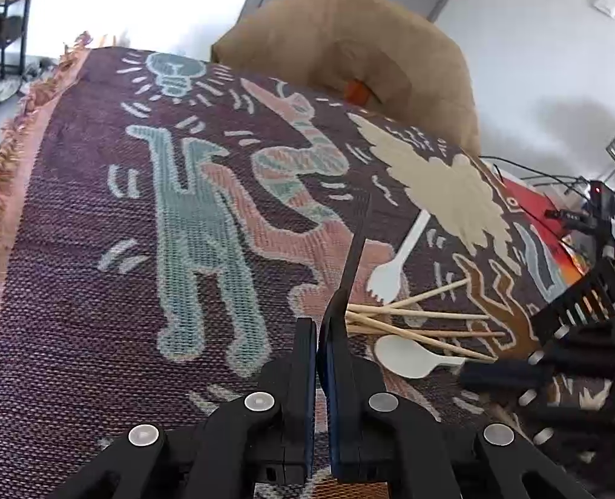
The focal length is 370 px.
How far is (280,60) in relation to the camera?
0.627 m

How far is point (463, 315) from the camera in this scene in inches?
12.69

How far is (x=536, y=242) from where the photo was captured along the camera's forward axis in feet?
1.702

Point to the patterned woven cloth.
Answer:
(85,247)

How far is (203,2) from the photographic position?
1.307 metres

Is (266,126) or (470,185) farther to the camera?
(470,185)

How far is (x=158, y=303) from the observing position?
0.212 metres

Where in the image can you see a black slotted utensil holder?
[585, 305]

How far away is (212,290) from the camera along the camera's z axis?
237 millimetres

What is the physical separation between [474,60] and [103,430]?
162.7 cm

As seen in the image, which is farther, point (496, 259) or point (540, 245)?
point (540, 245)

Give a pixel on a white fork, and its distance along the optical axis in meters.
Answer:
(397, 265), 0.322 meters

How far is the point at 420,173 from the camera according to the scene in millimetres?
482

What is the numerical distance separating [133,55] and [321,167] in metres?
0.276

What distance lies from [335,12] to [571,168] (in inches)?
32.43

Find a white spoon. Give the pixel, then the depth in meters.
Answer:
(406, 356), 0.257 meters

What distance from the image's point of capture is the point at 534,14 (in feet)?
3.245

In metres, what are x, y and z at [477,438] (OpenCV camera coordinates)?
(0.036, 0.041, 0.066)

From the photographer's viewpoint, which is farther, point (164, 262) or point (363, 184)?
point (363, 184)

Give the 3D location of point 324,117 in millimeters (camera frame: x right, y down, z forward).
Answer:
(21, -171, 463)

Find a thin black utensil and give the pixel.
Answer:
(353, 260)

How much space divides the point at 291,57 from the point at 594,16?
3.452 feet

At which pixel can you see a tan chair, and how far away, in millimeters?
(351,48), 657 millimeters
